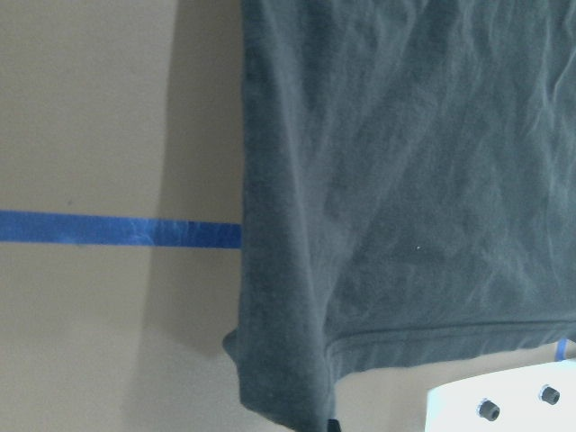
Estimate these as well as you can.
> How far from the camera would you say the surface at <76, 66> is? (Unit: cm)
12.6 cm.
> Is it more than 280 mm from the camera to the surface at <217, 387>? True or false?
False.
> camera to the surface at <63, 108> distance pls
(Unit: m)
Its depth is about 0.127 m.
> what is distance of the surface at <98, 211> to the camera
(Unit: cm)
About 13.8 cm.
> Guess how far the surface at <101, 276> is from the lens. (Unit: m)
It's about 0.143 m away.
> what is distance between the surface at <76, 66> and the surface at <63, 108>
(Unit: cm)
About 1.3 cm apart.
